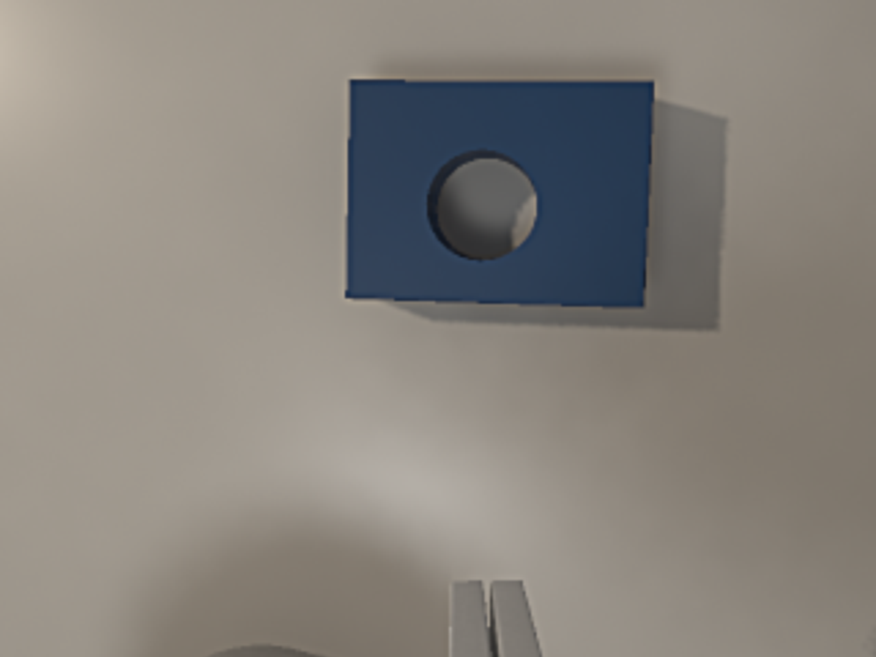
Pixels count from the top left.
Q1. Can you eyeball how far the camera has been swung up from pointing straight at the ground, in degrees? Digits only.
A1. 8

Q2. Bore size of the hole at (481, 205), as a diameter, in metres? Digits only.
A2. 0.023

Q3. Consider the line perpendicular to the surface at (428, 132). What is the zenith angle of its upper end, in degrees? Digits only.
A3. 0

